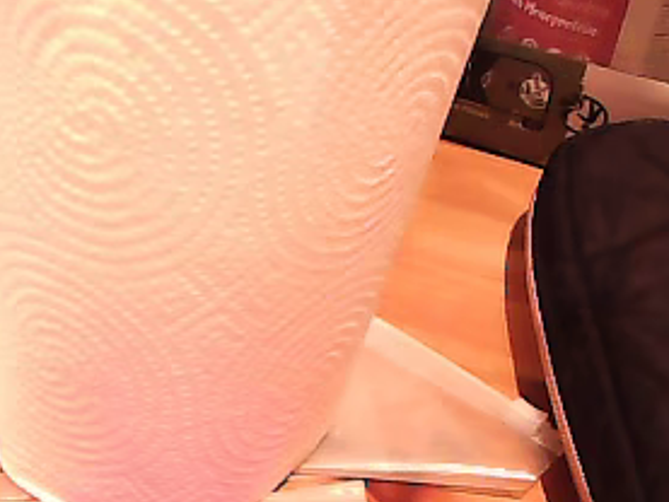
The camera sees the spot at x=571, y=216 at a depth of 409 mm.
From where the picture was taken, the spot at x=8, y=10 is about 232 mm away.
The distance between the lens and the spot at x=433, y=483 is 354 mm.
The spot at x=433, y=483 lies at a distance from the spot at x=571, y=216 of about 115 mm.
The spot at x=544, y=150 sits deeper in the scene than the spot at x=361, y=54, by 264 mm.
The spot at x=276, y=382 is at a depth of 295 mm.
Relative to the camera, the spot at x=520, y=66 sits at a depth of 483 mm.
